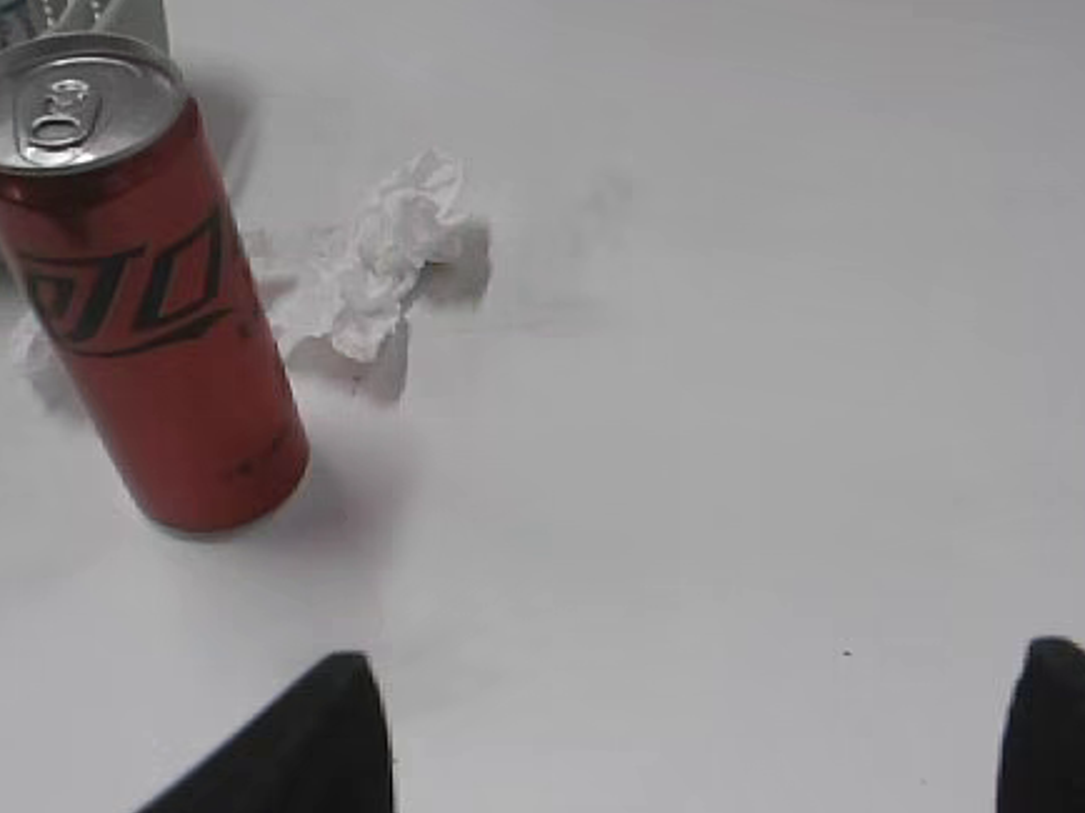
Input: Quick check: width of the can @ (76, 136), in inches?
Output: 2.1 in.
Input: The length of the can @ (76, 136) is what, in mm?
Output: 145 mm.
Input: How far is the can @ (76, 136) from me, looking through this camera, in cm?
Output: 28.4 cm.
